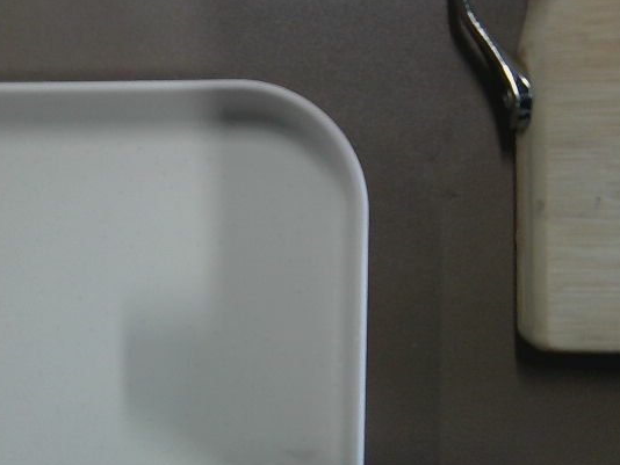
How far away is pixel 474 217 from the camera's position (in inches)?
5.95

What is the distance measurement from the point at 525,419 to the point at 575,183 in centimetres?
6.7

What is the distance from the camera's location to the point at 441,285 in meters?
0.152

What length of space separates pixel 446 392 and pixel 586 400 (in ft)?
0.126

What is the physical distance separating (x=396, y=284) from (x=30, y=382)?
112 mm

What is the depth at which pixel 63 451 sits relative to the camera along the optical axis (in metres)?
0.160

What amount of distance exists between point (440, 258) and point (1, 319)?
0.429ft

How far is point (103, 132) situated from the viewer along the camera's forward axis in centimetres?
15.7

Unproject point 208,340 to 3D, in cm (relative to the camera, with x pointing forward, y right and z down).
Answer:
(15.7, -3.0, 3.2)

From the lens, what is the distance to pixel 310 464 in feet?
0.517

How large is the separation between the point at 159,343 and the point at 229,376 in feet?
0.074

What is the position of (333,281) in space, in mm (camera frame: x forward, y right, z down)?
(155, 7, 14)

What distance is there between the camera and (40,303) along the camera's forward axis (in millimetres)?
160

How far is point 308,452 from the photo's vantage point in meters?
0.157

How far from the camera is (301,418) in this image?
0.157 metres

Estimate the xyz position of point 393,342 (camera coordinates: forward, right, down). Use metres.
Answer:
(0.154, 0.024, 0.031)

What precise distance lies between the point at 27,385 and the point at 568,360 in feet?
0.515

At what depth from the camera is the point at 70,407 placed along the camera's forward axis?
160 mm
